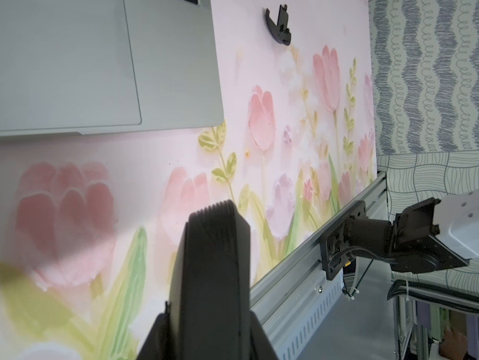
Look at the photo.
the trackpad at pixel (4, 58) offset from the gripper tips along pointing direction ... 79mm
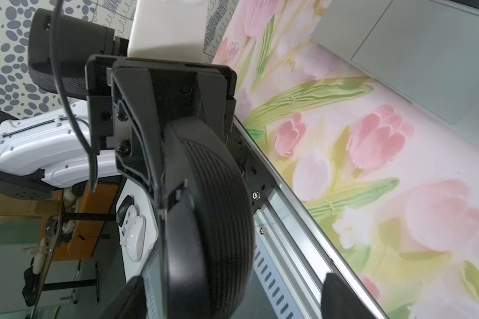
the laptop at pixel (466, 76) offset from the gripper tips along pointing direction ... 183mm
